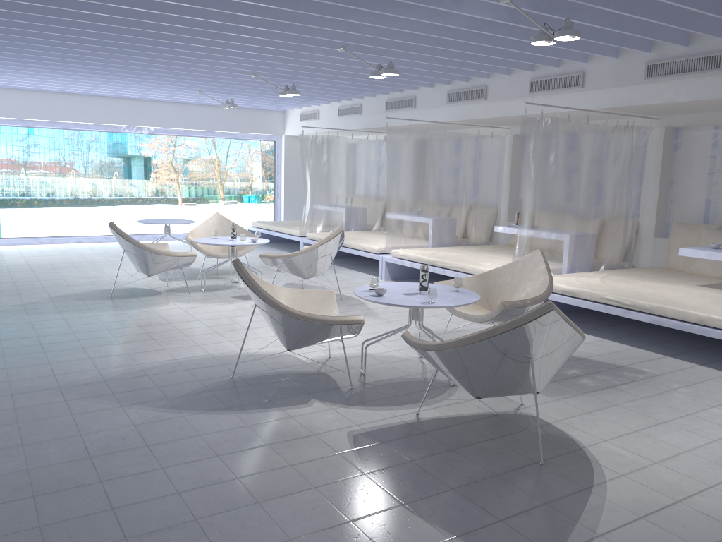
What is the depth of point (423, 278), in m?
4.046
